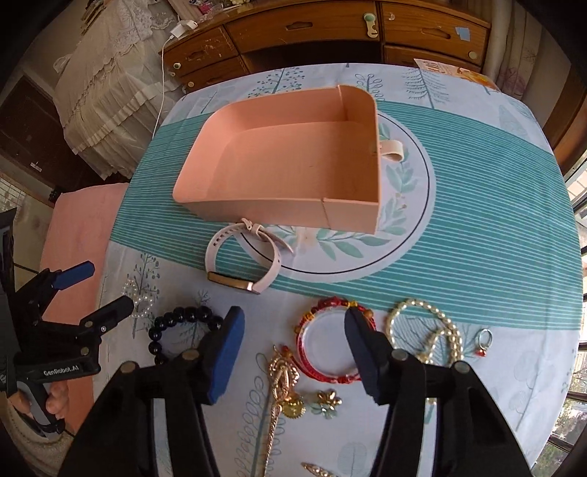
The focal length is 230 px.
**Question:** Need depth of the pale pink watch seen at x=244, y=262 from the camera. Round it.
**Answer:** 19 cm

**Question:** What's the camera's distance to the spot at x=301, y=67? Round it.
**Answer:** 27 cm

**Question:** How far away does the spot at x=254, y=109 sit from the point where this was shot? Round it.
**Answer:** 21 cm

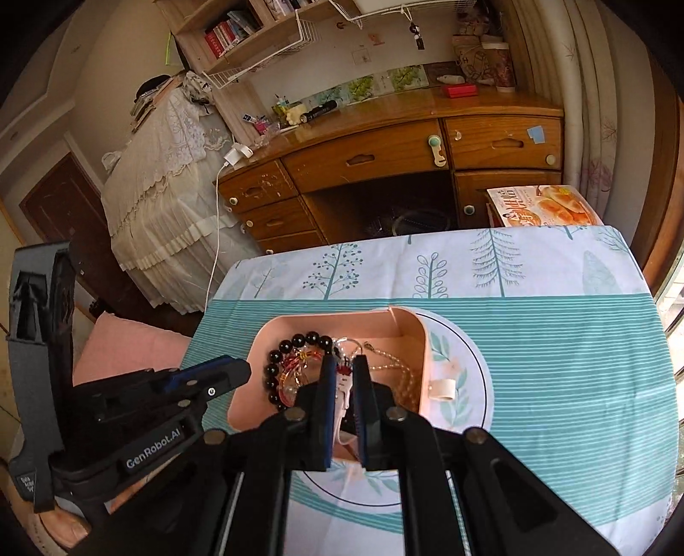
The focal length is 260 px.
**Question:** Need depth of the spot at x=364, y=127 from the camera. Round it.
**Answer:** 59 cm

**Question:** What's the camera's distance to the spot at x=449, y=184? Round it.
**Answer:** 73 cm

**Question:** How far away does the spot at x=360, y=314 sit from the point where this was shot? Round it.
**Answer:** 24 cm

